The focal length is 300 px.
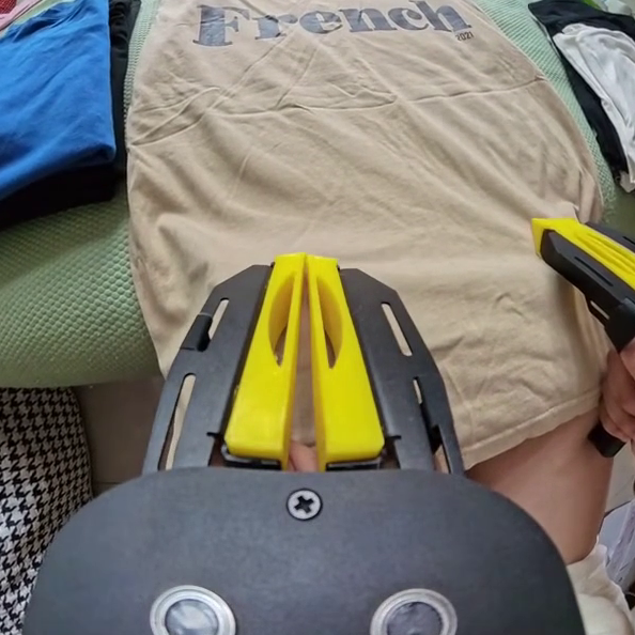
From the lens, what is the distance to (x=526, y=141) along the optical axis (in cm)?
25.2

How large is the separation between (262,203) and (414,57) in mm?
275

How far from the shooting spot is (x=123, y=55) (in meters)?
0.21

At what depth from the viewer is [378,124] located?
0.25m

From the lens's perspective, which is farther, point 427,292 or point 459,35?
point 459,35

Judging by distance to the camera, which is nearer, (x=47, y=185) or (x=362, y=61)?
(x=47, y=185)

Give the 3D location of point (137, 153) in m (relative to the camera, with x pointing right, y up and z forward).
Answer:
(-0.179, 0.157, 0.233)

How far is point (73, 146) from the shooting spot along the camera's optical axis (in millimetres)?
174

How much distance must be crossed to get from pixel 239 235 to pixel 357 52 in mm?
269

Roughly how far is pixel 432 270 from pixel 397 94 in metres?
0.21

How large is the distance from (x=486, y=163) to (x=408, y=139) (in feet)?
0.28

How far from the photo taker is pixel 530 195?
0.25m

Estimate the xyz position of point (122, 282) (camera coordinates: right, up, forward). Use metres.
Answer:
(-0.175, 0.027, 0.233)

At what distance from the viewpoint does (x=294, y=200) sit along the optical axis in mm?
237

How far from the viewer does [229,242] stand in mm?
229

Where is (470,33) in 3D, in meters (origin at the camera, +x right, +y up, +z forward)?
(0.233, 0.402, 0.274)

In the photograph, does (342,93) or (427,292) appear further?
(342,93)

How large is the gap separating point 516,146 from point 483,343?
0.779 ft

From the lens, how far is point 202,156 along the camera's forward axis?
0.781ft

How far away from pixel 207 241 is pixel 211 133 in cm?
11.4

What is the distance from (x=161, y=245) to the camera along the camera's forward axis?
0.23 meters
